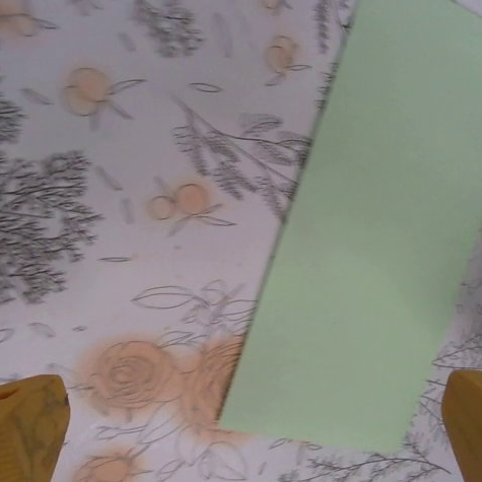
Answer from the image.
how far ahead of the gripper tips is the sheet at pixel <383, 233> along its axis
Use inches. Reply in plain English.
The approach depth from the fingertips to the sheet at pixel <383, 233> is about 3.8 inches.
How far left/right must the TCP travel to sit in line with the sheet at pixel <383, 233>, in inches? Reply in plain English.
The left-right offset of the sheet at pixel <383, 233> with respect to the end effector is 2.3 inches to the right.
